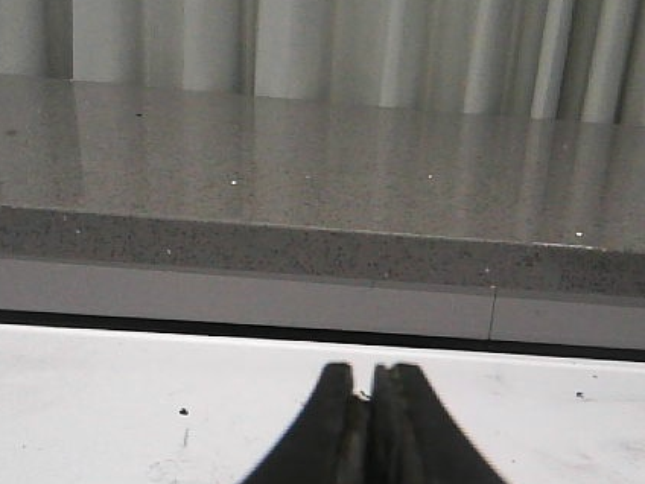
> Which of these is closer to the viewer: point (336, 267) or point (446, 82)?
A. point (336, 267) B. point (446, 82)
A. point (336, 267)
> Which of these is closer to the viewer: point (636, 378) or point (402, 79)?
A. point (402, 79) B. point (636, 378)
B. point (636, 378)
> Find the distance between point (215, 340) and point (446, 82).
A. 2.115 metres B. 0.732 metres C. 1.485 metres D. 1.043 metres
B. 0.732 metres
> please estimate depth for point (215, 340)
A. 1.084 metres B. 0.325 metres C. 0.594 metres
C. 0.594 metres
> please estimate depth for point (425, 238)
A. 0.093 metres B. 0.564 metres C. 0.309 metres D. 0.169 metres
B. 0.564 metres
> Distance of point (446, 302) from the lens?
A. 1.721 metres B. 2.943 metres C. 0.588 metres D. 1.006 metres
C. 0.588 metres
